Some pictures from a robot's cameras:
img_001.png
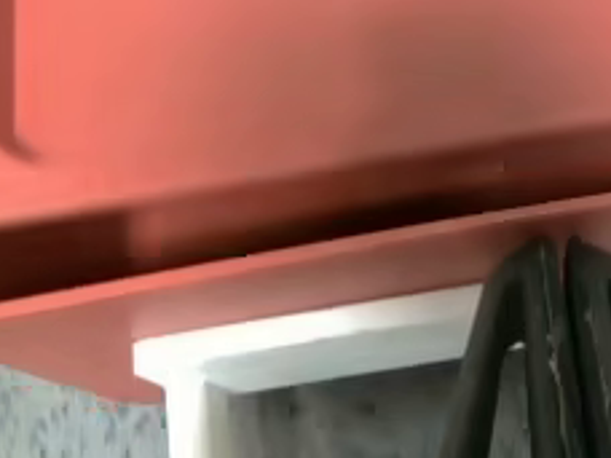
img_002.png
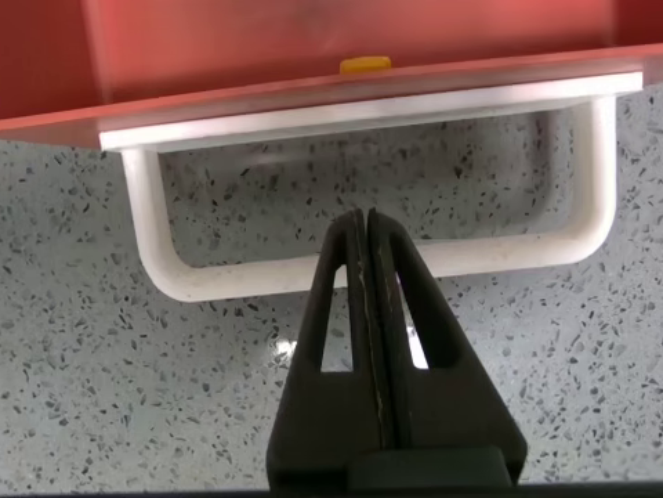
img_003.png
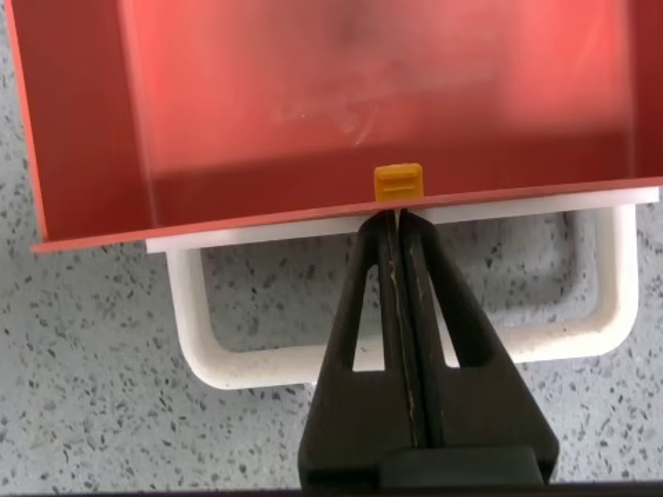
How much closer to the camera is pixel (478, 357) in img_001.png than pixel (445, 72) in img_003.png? 2.6 inches
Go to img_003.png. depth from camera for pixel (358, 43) 6.6 inches
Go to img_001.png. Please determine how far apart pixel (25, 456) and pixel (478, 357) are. 5.2 inches
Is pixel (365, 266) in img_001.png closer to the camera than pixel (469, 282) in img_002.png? yep
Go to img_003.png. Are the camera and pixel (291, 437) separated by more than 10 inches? nope
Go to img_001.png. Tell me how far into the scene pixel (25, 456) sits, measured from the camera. 7.8 inches
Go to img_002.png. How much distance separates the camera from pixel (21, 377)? 7.0 inches
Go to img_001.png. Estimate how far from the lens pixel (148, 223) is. 4.9 inches
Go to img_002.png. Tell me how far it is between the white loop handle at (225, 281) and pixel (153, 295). 2.0 inches
